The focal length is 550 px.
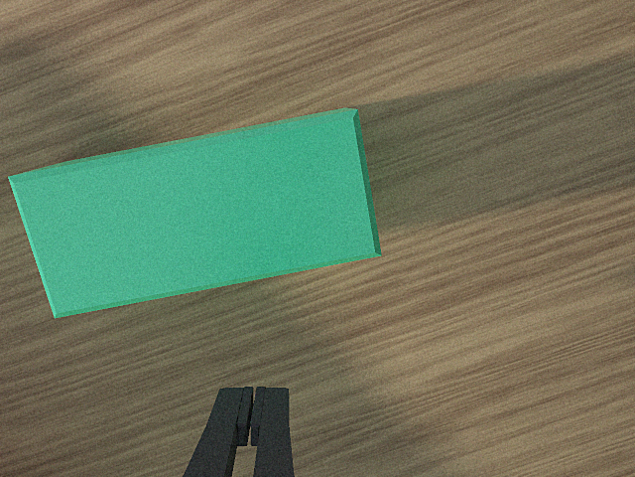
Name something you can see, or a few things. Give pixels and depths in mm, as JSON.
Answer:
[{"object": "block", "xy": [199, 212], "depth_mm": 116}]

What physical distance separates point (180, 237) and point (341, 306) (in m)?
0.06

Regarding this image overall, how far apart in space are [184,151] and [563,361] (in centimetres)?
12.7

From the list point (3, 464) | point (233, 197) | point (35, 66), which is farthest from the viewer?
point (3, 464)

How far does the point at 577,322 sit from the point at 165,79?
0.14 metres

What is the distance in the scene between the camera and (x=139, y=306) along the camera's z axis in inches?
6.09

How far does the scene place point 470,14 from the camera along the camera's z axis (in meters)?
0.14

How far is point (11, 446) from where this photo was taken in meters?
0.16

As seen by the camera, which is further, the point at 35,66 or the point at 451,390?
the point at 451,390

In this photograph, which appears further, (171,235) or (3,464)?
(3,464)

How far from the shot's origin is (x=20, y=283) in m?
0.15

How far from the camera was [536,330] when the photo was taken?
16.2 centimetres

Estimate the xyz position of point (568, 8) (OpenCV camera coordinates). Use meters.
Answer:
(0.064, -0.059, 0.140)

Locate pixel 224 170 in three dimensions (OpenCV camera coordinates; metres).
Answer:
(-0.019, -0.014, 0.114)

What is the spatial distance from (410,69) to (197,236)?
2.78 inches

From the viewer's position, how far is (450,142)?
0.15m

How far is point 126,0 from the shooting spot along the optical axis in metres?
0.14

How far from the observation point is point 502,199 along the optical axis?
0.498ft
